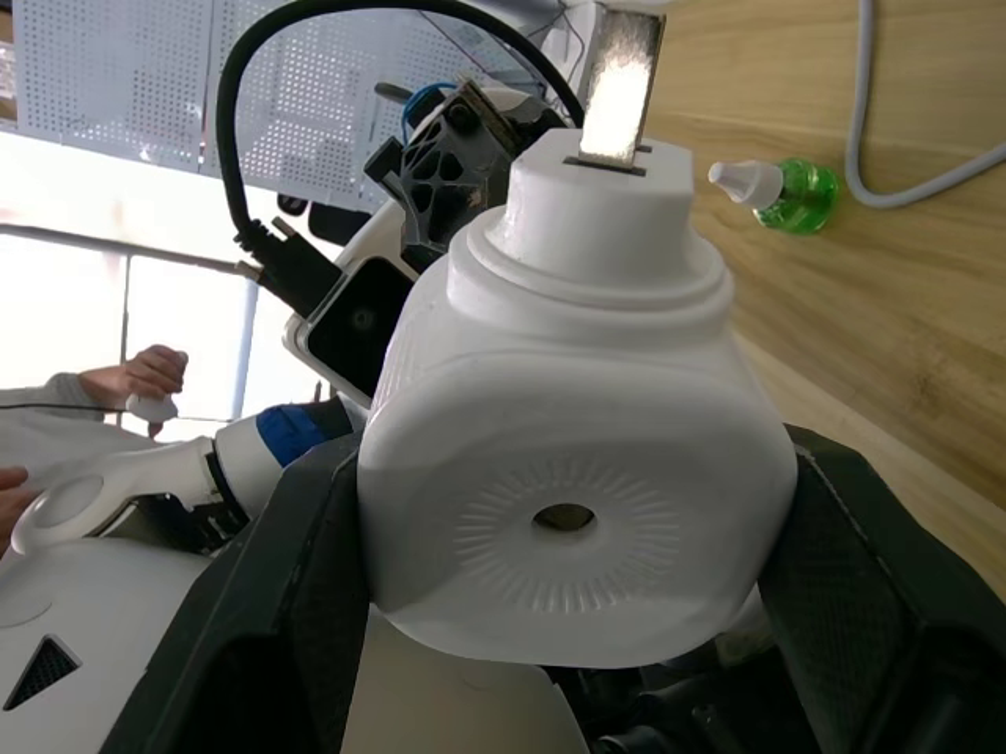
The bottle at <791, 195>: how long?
I make the bottle at <791, 195> about 2.6 inches.

